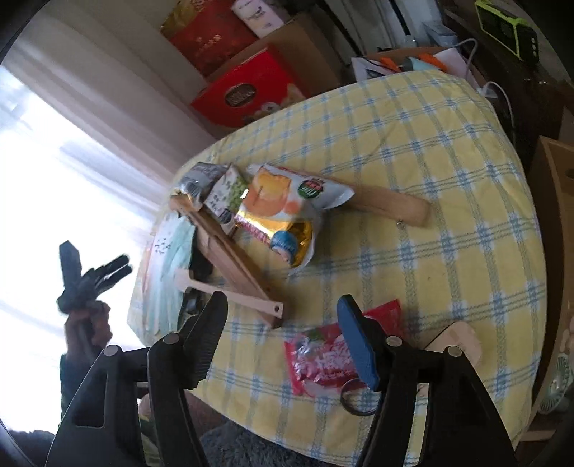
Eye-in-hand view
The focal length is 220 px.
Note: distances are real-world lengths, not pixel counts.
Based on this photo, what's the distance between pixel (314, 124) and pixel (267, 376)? I'd say 0.273 meters.
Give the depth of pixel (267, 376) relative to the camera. About 0.148 meters from the camera.
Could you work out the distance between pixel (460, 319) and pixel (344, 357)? 0.077 meters or so.
